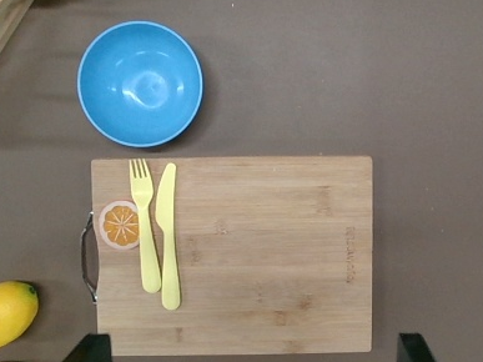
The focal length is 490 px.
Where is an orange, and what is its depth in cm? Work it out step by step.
Pixel: (120, 215)
Edges: (119, 201), (119, 249)
Size in pixels = 249 - 201 = 48 px
Physical size ≈ 5.6 cm
Distance = focal length * physical size / size in pixels = 490 * 5.6 / 48 = 57.2 cm
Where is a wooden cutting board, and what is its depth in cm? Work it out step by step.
Pixel: (275, 230)
Edges: (98, 257), (371, 254)
Size in pixels = sqrt((371 - 98)^2 + (257 - 254)^2) = 273 px
Physical size ≈ 32.2 cm
Distance = focal length * physical size / size in pixels = 490 * 32.2 / 273 = 57.8 cm
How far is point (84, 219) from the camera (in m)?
0.581
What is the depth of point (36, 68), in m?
0.569
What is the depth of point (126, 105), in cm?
55.7
